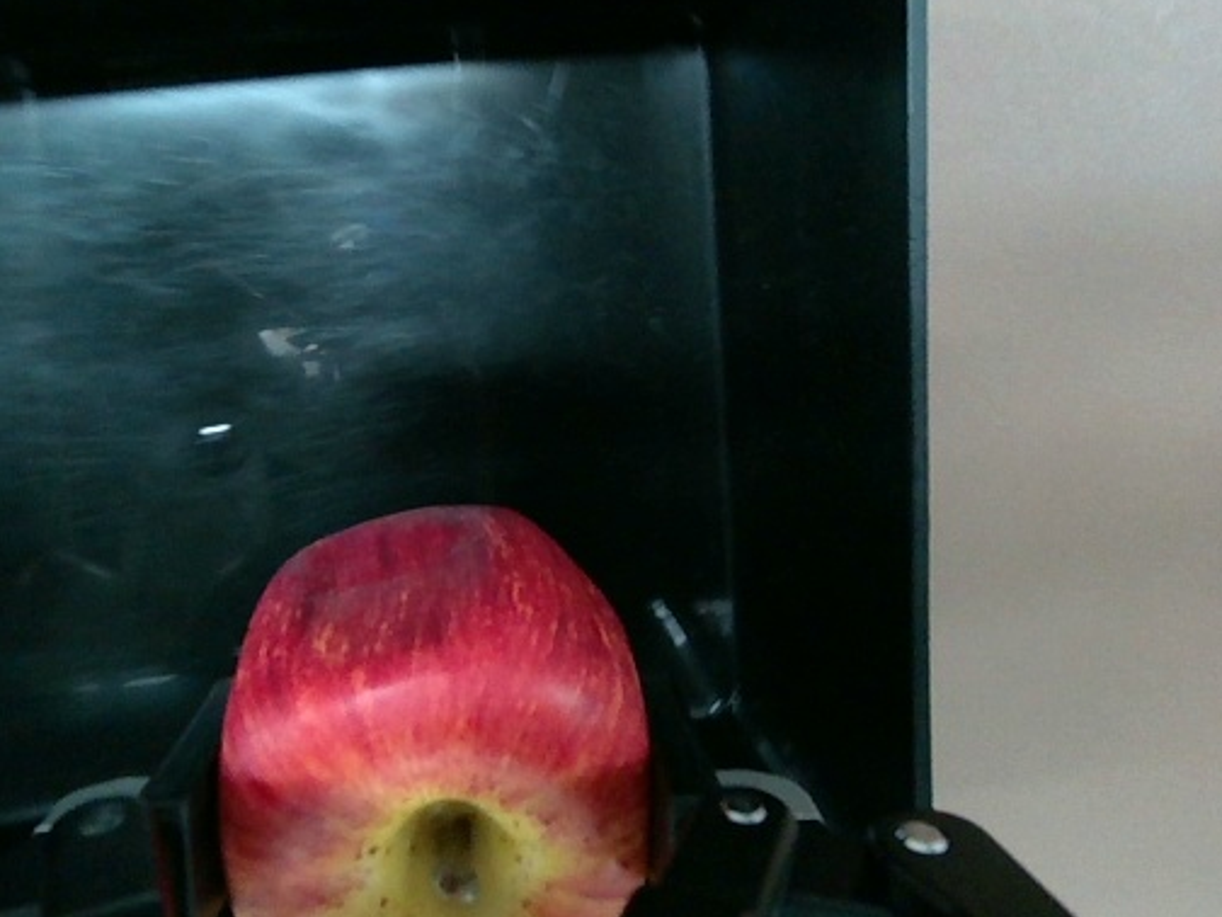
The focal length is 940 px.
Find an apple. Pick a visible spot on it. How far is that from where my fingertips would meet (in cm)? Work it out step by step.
Where the fingertips would meet: pixel (448, 720), depth ≈ 16.4 cm
Apple: pixel (437, 743), depth ≈ 11.8 cm
Forward = object depth - fingertip depth = 11.8 - 16.4 = -4.6 cm
Right of the fingertips ≈ 0.2 cm
Down from the fingertips ≈ -1.4 cm
Total distance = √(forward² + right² + down²) = √((-4.6)² + 0.2² + (-1.4)²) = 4.8 cm
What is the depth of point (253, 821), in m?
0.119
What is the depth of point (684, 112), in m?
0.269
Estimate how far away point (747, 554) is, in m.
0.284
